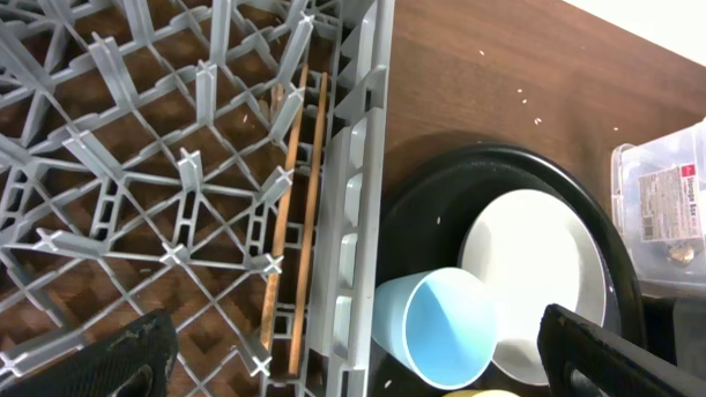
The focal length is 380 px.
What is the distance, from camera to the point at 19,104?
0.841 feet

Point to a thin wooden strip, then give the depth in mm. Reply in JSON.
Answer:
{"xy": [310, 203], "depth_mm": 301}

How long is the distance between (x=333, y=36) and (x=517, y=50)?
0.24 meters

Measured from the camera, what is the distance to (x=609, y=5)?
1.665ft

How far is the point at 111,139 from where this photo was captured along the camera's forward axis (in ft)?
0.90

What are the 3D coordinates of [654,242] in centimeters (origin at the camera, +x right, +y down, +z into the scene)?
(34.3, 5.1, 41.6)

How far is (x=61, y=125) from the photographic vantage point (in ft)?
0.86

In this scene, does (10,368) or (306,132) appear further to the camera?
(306,132)

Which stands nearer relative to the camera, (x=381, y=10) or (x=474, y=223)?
(x=381, y=10)

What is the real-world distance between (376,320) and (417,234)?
9.4 cm

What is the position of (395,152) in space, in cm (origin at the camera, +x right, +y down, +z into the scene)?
(4.2, -4.4, 36.6)

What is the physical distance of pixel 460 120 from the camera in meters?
0.40

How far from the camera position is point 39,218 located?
245mm

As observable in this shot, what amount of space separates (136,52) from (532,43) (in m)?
0.44

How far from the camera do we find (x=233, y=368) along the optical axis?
27.4 cm

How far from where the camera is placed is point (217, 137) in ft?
0.96

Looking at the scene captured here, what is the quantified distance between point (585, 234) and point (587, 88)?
0.698ft
